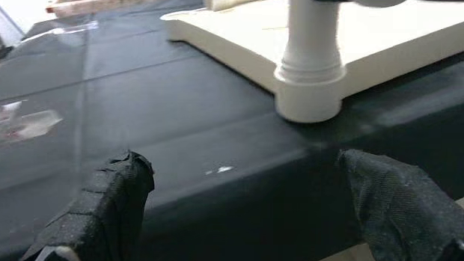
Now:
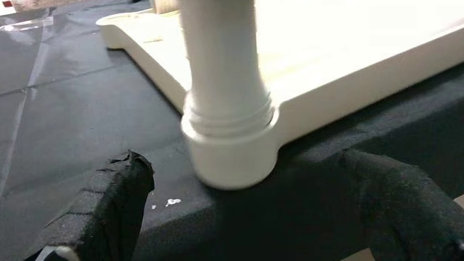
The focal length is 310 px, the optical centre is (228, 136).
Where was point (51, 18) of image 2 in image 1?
[95, 22]
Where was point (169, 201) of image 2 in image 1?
[221, 169]
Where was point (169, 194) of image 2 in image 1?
[221, 163]
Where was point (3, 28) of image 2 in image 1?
[53, 31]
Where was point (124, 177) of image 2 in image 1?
on the gripper
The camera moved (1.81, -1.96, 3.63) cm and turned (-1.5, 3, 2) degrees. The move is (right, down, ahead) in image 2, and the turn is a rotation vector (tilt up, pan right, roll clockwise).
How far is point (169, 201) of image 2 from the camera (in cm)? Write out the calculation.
Same point in image 1: (221, 169)
Lens distortion: small
Corrected for the turn = (221, 169) rotated by (1.5, -3, -2) degrees = (206, 161)
Shift in y = 161 − 201 = -40 px
Pixels from centre = 161 − 136 = 25 px
Depth = (focal length × move down − pixels from centre × move ahead) ÷ shift = (310 × (-1.96) − 25 × 3.63) ÷ (-40) = (-607.6 − 90.75) ÷ (-40) = -698.35 ÷ (-40) = 17.5 cm
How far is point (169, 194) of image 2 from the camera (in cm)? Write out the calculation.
Same point in image 1: (221, 163)
Lens distortion: small
Corrected for the turn = (221, 163) rotated by (1.5, -3, -2) degrees = (206, 155)
Shift in y = 155 − 194 = -39 px
Pixels from centre = 155 − 136 = 19 px
Depth = (focal length × move down − pixels from centre × move ahead) ÷ shift = (310 × (-1.96) − 19 × 3.63) ÷ (-39) = (-607.6 − 68.97) ÷ (-39) = -676.57 ÷ (-39) = 17.3 cm
